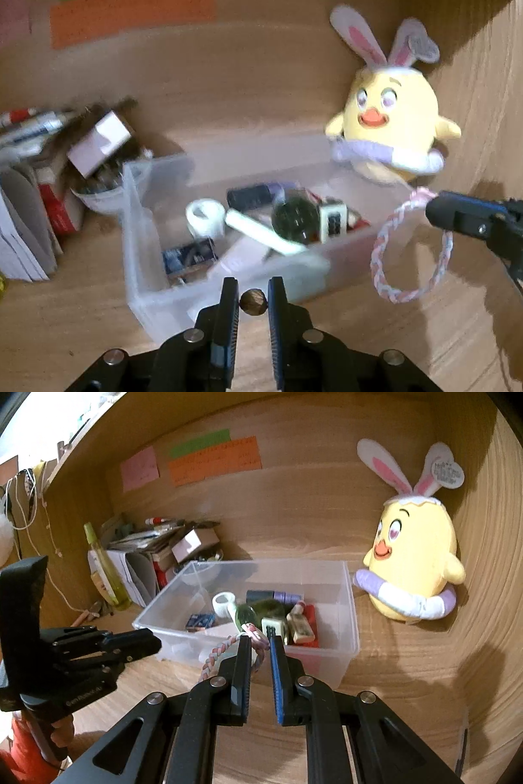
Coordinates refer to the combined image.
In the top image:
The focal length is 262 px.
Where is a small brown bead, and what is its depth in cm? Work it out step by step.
Pixel: (253, 301)
Edge pixels: (251, 288), (255, 316)
Apparent size = √((255 − 251)² + (316 − 288)²) = 28 px
True size ≈ 1.4 cm
Depth = focal length × true size ÷ apparent size = 262 × 1.4 ÷ 28 = 13.1 cm
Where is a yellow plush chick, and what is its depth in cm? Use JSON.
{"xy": [391, 136], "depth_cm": 29.0}
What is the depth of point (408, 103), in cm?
27.0
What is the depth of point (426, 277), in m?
0.235
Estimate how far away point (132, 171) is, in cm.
23.6
